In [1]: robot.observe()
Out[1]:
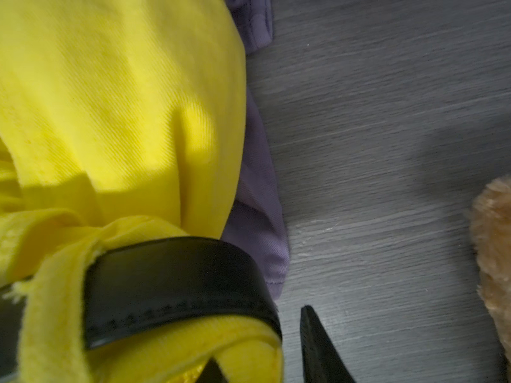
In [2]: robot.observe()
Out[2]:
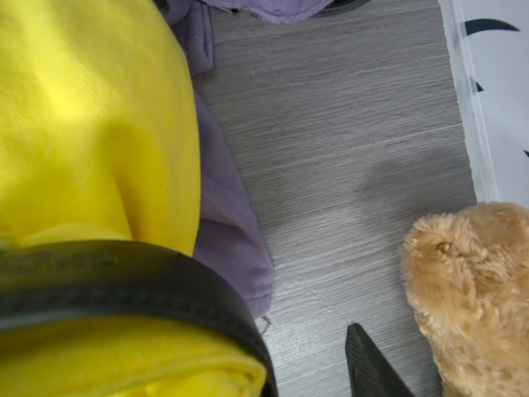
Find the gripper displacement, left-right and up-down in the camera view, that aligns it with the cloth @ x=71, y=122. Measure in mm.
left 82 millimetres; up 76 millimetres
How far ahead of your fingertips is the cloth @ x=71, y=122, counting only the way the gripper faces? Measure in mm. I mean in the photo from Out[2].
21 millimetres
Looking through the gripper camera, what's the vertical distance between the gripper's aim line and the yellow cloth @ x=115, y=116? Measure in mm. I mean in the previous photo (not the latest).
up 74 millimetres
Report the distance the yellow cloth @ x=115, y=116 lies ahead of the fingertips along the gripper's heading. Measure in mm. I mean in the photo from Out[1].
33 millimetres
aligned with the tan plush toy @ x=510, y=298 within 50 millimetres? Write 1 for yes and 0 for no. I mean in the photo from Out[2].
0
